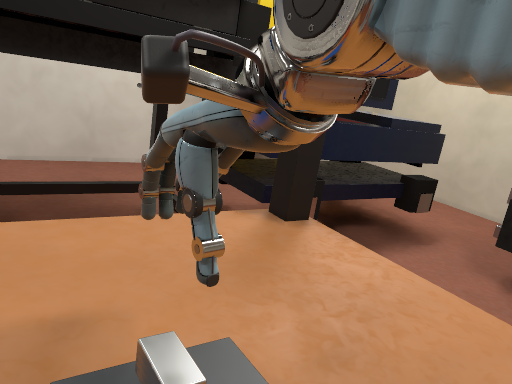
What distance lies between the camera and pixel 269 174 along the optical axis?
10.128 ft

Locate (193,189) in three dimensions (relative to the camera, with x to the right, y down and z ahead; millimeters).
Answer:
(-45, -2, 290)

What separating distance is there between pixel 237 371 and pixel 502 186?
5273mm

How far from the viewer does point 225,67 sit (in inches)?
85.80

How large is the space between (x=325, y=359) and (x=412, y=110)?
5828 mm

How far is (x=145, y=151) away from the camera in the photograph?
4.93m

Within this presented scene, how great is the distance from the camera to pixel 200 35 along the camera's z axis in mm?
152

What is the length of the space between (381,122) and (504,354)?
304.1 centimetres

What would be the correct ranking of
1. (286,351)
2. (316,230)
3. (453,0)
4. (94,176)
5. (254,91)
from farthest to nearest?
1. (94,176)
2. (316,230)
3. (286,351)
4. (254,91)
5. (453,0)

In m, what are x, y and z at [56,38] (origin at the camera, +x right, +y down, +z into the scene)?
(-0.850, -0.654, 1.717)

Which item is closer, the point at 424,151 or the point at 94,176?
the point at 424,151

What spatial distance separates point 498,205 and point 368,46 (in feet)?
17.79

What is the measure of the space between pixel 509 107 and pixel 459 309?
4.95 m

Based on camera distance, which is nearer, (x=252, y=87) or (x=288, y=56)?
(x=288, y=56)

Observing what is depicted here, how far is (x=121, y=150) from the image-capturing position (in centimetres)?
476.4

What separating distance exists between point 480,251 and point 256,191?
2.26 metres

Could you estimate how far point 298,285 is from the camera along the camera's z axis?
0.62 metres

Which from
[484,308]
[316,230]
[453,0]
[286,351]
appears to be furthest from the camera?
[484,308]

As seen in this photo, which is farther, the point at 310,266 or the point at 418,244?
the point at 418,244

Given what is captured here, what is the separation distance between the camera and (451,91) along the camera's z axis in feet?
17.16

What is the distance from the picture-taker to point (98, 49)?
1.82m

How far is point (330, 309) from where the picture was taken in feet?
1.86

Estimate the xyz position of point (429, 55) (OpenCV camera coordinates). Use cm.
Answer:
(5.8, -4.6, 13.5)
